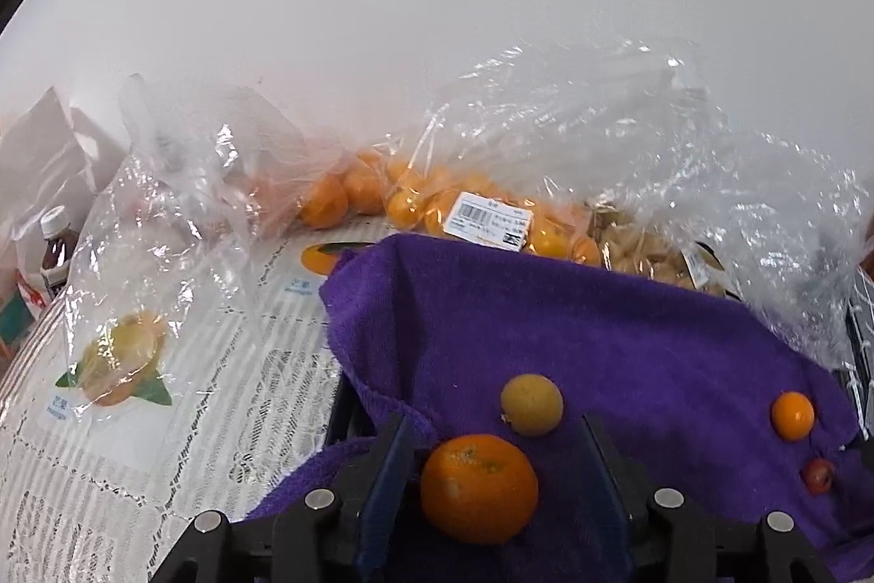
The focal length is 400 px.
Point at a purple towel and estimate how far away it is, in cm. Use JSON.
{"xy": [434, 323], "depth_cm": 21.0}
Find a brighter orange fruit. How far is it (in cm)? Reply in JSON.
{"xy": [480, 486], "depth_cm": 12.1}
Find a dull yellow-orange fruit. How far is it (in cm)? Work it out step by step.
Pixel: (530, 399)
Endpoints: (500, 405), (563, 405)
Apparent size = 563 - 500 = 63 px
Real size ~ 2.7 cm
Depth = focal length * real size / apparent size = 400 * 2.7 / 63 = 17.1 cm
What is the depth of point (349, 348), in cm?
14.6
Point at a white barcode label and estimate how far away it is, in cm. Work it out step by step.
Pixel: (476, 219)
Endpoints: (451, 211), (526, 234)
Apparent size = sqrt((526 - 451)**2 + (234 - 211)**2) = 78 px
Real size ~ 5.8 cm
Depth = focal length * real size / apparent size = 400 * 5.8 / 78 = 29.7 cm
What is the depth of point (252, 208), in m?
0.197
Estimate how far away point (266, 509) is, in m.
0.091
